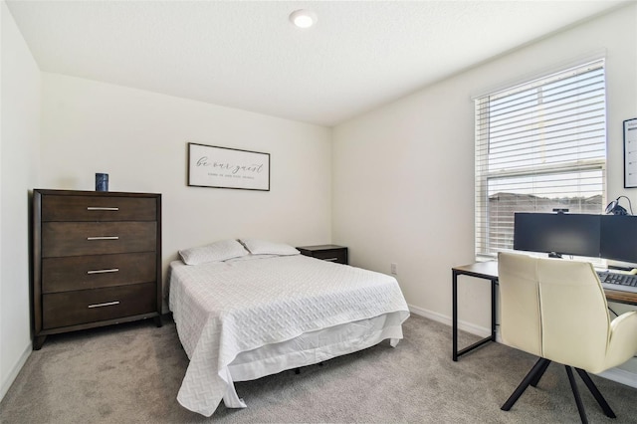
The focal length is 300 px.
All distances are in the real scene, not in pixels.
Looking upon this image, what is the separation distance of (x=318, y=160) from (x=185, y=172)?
71.6 inches

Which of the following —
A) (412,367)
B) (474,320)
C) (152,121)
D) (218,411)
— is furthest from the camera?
(152,121)

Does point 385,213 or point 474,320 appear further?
point 385,213

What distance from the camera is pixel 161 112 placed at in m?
3.22

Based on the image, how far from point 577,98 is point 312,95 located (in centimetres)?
225

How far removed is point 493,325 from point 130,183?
362 cm

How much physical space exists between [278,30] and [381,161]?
1922 mm

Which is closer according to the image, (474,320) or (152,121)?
(474,320)

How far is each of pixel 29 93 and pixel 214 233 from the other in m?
1.96

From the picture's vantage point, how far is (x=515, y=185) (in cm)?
245

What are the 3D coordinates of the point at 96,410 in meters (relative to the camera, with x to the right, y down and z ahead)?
(-1.21, 1.08, 1.64)

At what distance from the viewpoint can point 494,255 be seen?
2551mm

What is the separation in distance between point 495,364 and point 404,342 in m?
0.64

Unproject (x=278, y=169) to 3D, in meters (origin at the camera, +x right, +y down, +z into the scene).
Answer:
(-0.54, -0.56, 4.02)

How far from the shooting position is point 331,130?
4.50 m

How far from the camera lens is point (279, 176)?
402cm

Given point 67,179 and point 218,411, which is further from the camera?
point 67,179

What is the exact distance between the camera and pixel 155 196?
2820 millimetres

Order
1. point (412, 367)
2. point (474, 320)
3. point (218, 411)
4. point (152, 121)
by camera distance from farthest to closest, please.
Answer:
point (152, 121), point (474, 320), point (412, 367), point (218, 411)

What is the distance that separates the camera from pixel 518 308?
163cm

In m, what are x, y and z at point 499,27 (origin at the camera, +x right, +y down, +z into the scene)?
(1.23, -1.26, 2.07)

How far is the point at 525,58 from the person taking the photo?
2.34m

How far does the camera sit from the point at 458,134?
9.16 ft
